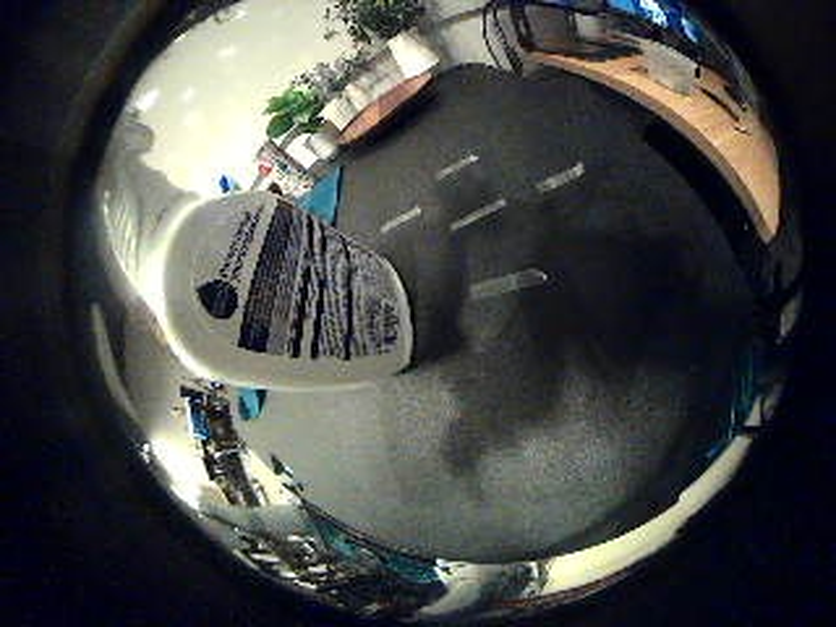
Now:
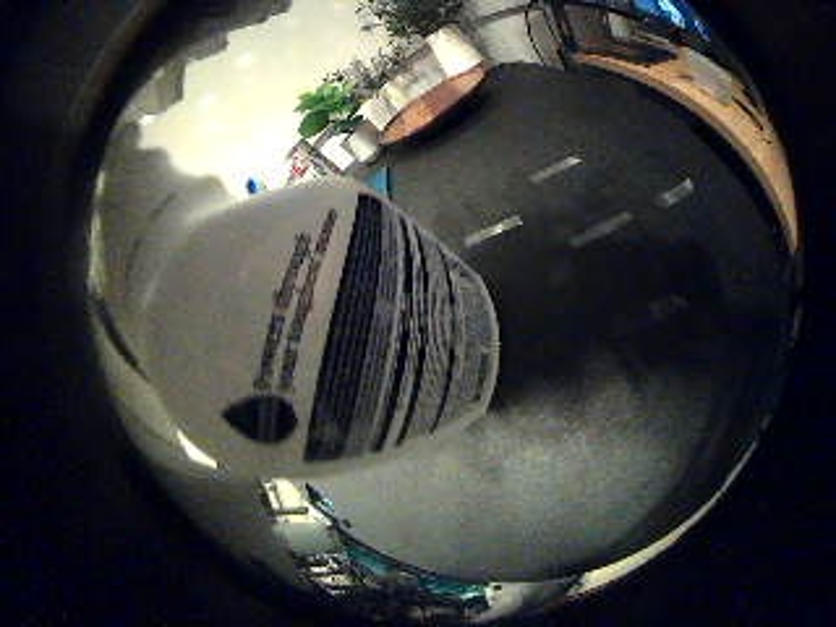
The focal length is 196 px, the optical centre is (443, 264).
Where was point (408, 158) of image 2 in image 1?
[366, 155]
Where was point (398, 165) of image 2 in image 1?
[356, 162]
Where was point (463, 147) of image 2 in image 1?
[405, 146]
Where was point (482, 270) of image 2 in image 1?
[394, 250]
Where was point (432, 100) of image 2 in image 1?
[385, 102]
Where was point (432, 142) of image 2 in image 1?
[382, 141]
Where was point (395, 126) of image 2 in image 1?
[353, 126]
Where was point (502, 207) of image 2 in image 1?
[421, 198]
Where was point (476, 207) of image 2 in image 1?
[403, 199]
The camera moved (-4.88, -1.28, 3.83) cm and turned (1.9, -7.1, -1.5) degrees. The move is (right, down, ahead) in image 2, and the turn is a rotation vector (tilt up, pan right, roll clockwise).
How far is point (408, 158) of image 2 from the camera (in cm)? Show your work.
Match in image 1: (366, 155)
Lens distortion: too large to triangulate
Depth ≈ 33.5 cm
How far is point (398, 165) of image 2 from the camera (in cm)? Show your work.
Match in image 1: (356, 162)
Lens distortion: too large to triangulate
Depth ≈ 34.6 cm
